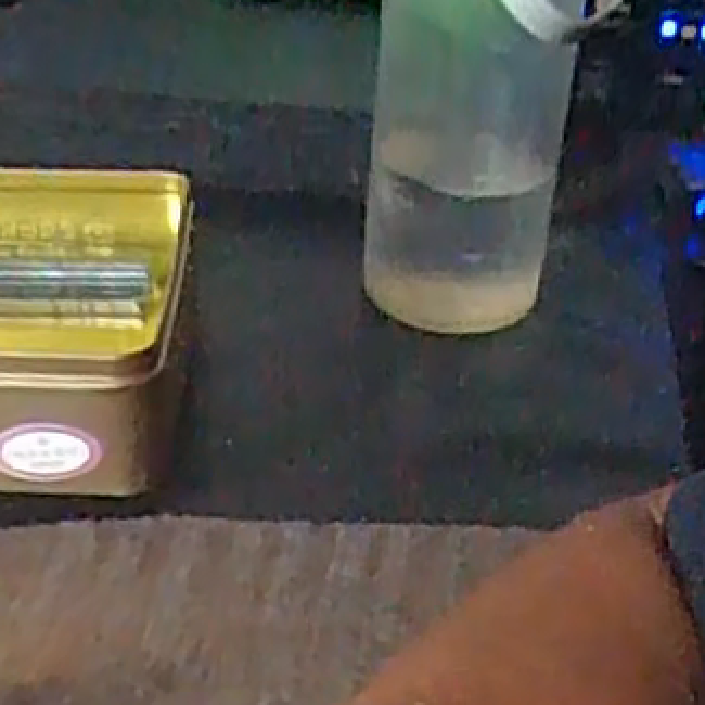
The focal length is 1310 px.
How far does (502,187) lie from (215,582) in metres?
0.26

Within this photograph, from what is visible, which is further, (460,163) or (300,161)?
(300,161)

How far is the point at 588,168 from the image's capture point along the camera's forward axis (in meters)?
0.97

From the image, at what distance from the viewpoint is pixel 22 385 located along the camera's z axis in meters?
0.52

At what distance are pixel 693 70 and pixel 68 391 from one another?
0.64m

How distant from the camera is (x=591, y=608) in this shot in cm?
37.9

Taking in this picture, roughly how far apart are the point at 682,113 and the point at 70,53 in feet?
1.57

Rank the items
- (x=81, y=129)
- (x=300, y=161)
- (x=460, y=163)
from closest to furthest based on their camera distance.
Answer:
(x=460, y=163), (x=300, y=161), (x=81, y=129)

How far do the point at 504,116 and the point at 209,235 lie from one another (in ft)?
0.73

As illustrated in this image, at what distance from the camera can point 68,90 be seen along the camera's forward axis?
1.09 m

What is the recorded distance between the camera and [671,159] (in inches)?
36.54

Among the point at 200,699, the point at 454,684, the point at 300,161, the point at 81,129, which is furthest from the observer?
the point at 81,129

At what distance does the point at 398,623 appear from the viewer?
510 mm

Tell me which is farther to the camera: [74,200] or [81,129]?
[81,129]

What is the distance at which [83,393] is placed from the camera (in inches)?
20.39

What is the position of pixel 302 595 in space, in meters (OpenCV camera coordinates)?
(-0.020, 0.098, 0.523)

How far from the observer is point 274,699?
1.548ft

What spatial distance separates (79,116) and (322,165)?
1.117 feet

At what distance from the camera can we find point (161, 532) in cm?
54.4

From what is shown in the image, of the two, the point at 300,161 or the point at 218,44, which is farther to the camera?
the point at 218,44

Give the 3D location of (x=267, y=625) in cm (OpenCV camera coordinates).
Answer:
(-3.3, 10.6, 50.6)

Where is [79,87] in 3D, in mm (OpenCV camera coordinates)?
(-219, -211, 1093)

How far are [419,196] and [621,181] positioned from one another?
0.34 metres
